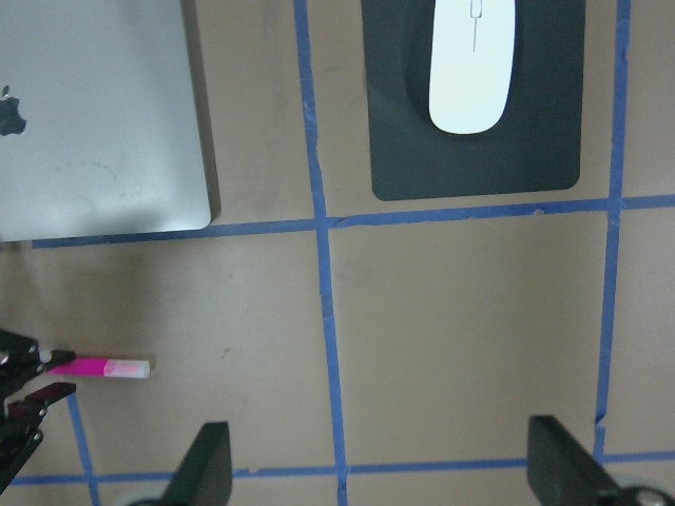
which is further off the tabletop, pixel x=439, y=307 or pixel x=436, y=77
Pixel x=436, y=77 is higher.
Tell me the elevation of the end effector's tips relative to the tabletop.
I'd estimate 260 millimetres.
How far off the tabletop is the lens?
It's 400 millimetres up.
